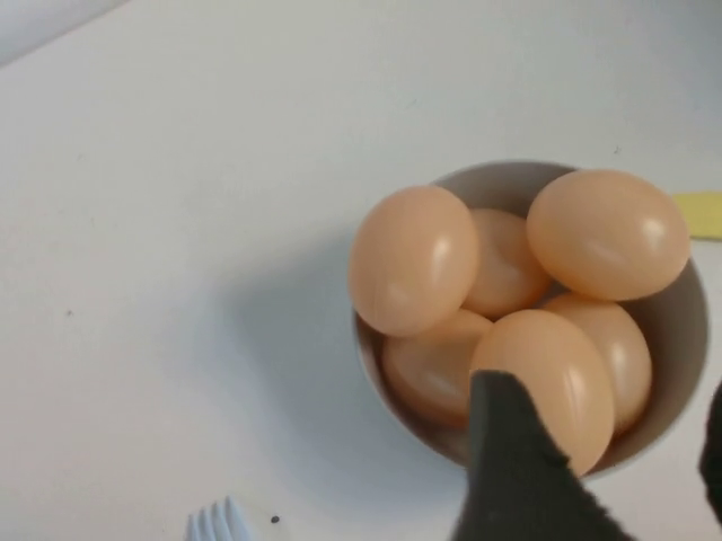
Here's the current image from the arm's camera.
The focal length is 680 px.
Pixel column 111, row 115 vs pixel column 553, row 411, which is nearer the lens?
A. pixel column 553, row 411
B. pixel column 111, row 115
A. pixel column 553, row 411
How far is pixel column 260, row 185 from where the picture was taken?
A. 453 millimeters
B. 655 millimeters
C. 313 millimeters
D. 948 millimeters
C. 313 millimeters
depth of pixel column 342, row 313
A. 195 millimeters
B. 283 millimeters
B. 283 millimeters
